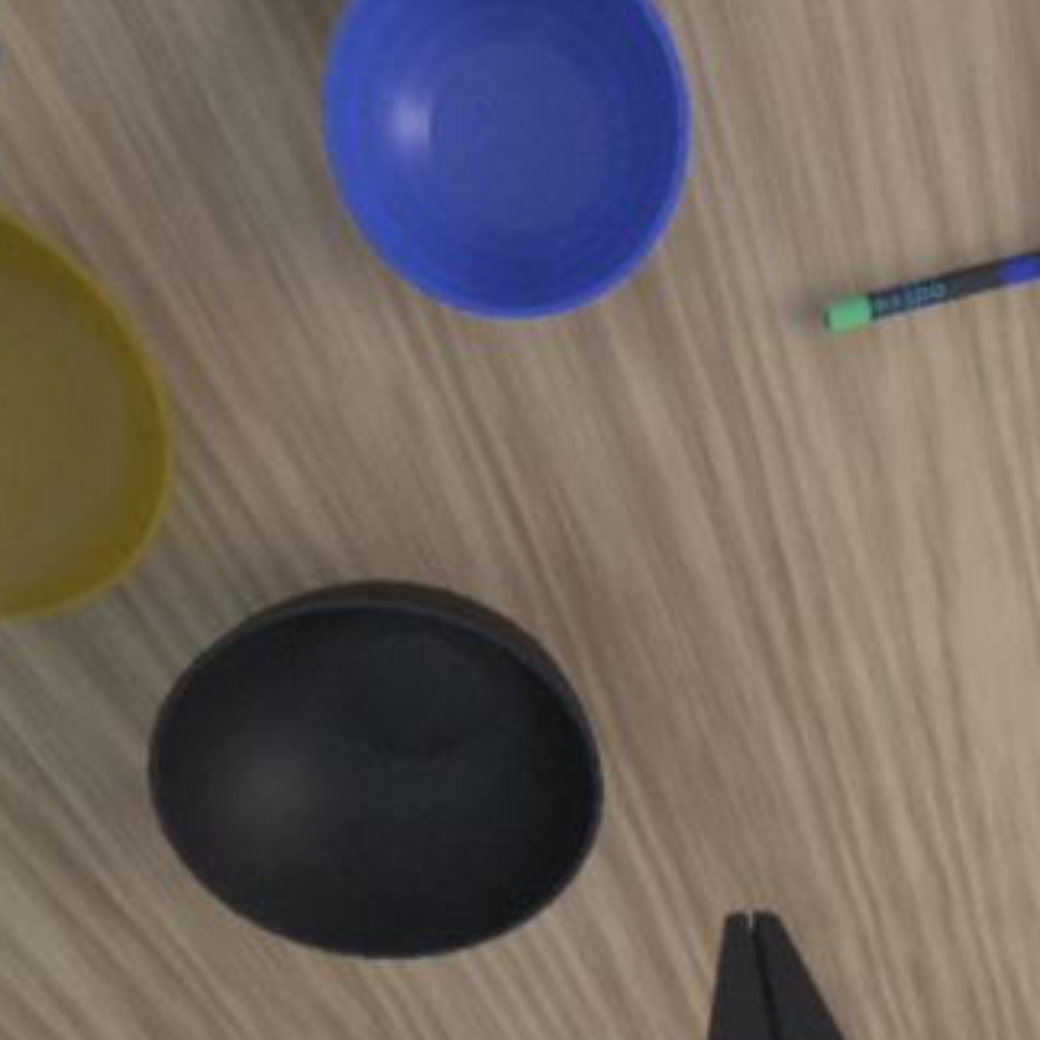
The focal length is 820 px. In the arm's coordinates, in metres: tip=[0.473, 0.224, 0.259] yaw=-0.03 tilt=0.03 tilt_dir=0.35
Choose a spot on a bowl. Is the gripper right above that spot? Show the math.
Bowl: at (505, 114)
Where the gripper would land: (646, 466)
Offset right in the image: about -0.047 m
Offset up in the image: about 0.117 m
Image right, in the arm's axes = (cos(yaw), sin(yaw)) = (cos(-0.03), sin(-0.03)) = (1.000, -0.030)
Image up, in the arm's axes = (-sin(yaw), cos(yaw)) = (0.030, 1.000)
Move = offset right * image right + offset up * image up = -0.047 * (1.000, -0.030) + 0.117 * (0.030, 1.000) = (-0.043, 0.118) m
Goal = tip + move = (0.473, 0.224) + (-0.043, 0.118) = (0.430, 0.342) m
Distance to move = sqrt((-0.043)^2 + 0.118^2) = 0.126 m
Lined up (within 0.02 m)? 0.126 >= 0.02, so no
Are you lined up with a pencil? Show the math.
Pencil: at (1025, 266)
Where the gripper would land: (646, 466)
Offset right in the image: about 0.126 m
Offset up in the image: about 0.073 m
Image right, in the arm's axes = (cos(yaw), sin(yaw)) = (cos(-0.03), sin(-0.03)) = (1.000, -0.030)
Image up, in the arm's axes = (-sin(yaw), cos(yaw)) = (0.030, 1.000)
Move = offset right * image right + offset up * image up = 0.126 * (1.000, -0.030) + 0.073 * (0.030, 1.000) = (0.128, 0.069) m
Goal = tip + move = (0.473, 0.224) + (0.128, 0.069) = (0.601, 0.293) m
Distance to move = sqrt(0.128^2 + 0.069^2) = 0.145 m
Lined up (within 0.02 m)? 0.145 >= 0.02, so no
